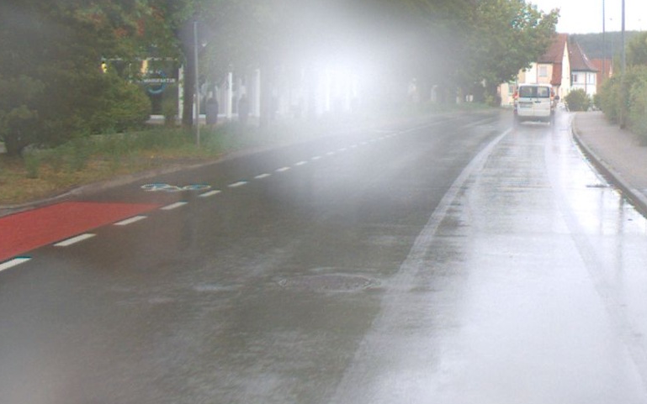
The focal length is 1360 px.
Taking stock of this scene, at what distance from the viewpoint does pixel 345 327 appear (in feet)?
29.4

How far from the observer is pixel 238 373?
7.50 metres

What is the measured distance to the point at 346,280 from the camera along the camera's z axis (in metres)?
11.0

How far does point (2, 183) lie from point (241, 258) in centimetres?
740

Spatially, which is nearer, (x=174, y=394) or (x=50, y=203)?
(x=174, y=394)

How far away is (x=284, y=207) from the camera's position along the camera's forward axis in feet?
141

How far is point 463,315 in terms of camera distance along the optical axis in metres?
9.46

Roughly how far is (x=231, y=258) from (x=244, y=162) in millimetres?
14685

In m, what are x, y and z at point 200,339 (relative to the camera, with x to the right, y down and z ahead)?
(-0.73, 0.79, 8.51)

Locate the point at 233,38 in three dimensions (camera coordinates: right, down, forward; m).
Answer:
(-2.23, -3.88, 34.11)

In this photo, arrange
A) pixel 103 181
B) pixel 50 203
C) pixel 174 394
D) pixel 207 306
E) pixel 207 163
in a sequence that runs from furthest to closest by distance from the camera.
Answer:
pixel 207 163 → pixel 103 181 → pixel 50 203 → pixel 207 306 → pixel 174 394

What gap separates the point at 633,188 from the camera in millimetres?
19965

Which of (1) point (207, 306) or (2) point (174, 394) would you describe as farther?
(1) point (207, 306)

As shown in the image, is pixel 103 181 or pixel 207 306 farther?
pixel 103 181

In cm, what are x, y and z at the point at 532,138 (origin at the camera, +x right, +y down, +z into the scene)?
(915, -264, 5936)

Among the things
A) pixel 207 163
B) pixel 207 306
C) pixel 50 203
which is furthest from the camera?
pixel 207 163

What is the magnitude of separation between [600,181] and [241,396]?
17.2 meters

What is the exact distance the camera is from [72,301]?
2374 centimetres

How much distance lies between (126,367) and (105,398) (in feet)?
2.06

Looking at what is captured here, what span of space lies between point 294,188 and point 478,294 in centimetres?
3300

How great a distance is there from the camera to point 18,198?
692 inches

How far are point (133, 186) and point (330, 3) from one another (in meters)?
15.7

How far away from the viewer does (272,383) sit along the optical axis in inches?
285
